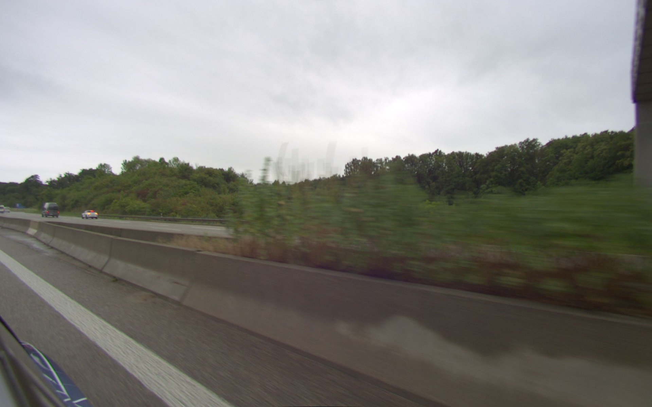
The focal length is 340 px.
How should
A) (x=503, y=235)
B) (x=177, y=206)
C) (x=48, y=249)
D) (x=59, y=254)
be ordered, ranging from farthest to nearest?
(x=177, y=206), (x=48, y=249), (x=59, y=254), (x=503, y=235)

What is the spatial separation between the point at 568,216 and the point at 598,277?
377mm

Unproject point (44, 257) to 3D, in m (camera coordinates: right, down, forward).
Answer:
(-8.17, 1.59, 10.00)

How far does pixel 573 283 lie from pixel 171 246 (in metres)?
9.38

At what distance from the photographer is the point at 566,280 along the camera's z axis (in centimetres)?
203

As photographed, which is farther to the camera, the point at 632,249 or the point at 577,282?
the point at 577,282

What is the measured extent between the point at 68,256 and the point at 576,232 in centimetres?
1228

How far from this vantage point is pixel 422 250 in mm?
2712

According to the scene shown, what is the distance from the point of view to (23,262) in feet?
30.3

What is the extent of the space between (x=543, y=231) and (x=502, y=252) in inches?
11.2

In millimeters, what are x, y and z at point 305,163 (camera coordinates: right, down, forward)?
(-191, -474, 4214)

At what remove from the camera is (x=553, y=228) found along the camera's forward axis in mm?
2159

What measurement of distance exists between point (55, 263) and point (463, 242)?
34.4 feet

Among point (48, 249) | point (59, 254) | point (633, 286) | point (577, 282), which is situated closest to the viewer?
point (633, 286)

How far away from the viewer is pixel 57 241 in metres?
12.3

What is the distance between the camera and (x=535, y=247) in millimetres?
2197

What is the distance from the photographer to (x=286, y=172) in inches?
166

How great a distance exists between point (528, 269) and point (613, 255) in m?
0.50

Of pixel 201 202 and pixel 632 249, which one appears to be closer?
pixel 632 249

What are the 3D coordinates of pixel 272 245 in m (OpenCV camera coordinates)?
(-2.23, 1.94, 15.68)

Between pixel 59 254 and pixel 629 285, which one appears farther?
pixel 59 254

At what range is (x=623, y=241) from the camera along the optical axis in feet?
6.30

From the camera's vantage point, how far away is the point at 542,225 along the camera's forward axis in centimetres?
220
